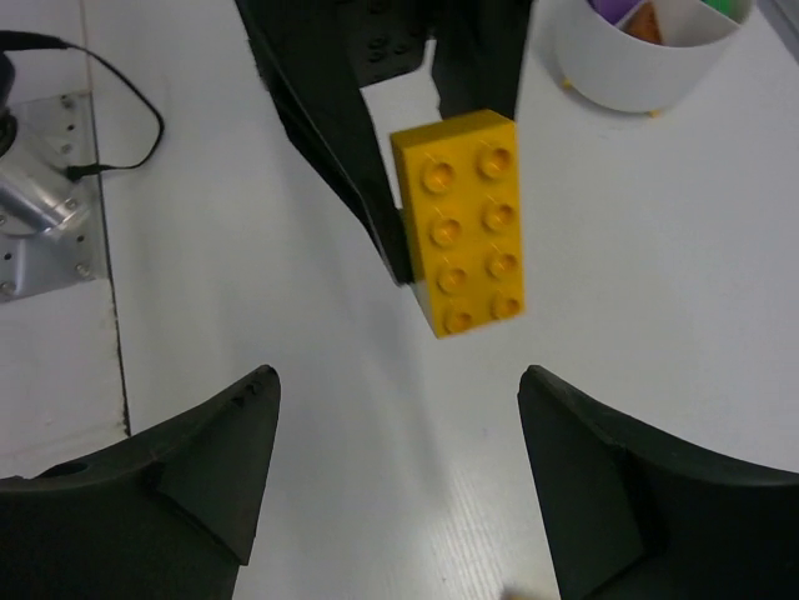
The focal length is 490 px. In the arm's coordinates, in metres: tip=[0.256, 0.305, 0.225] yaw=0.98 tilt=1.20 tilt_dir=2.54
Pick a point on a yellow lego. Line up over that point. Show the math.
Yellow lego: at (456, 163)
Spot straight below the gripper: (398, 443)
Error right in the image ≈ 0.015 m
Error up in the image ≈ 0.049 m
Image right, in the arm's axes = (cos(yaw), sin(yaw)) = (cos(0.98), sin(0.98)) = (0.557, 0.830)
Image up, in the arm's axes = (-sin(yaw), cos(yaw)) = (-0.830, 0.557)
Move = error right · image right + error up · image up = 0.015 · (0.557, 0.830) + 0.049 · (-0.830, 0.557) = (-0.032, 0.040) m
New position = tip + move = (0.256, 0.305) + (-0.032, 0.040) = (0.224, 0.345) m
Distance to move = √((-0.032)² + 0.040²) = 0.051 m
Lined up already (within 0.02 m)? 0.051 ≥ 0.02, so no
